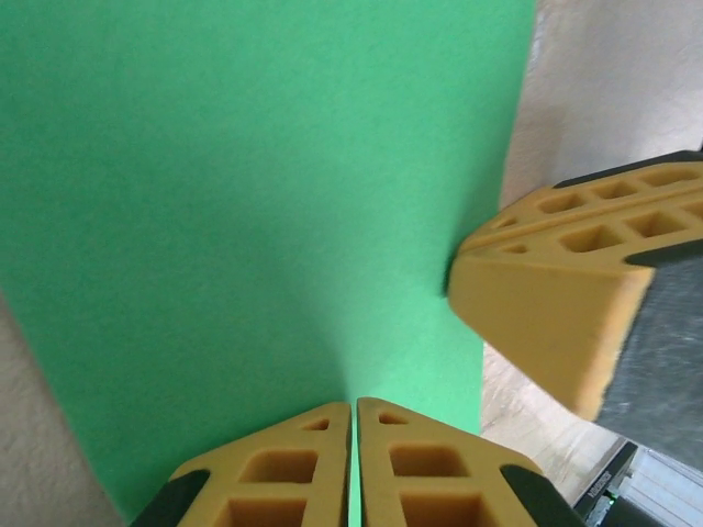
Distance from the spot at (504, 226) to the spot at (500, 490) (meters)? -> 0.061 m
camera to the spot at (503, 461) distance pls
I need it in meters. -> 0.064 m
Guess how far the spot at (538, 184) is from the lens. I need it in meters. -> 0.119 m
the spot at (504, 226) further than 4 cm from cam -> yes
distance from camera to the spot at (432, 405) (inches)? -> 4.9 in
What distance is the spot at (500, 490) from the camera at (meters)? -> 0.057 m
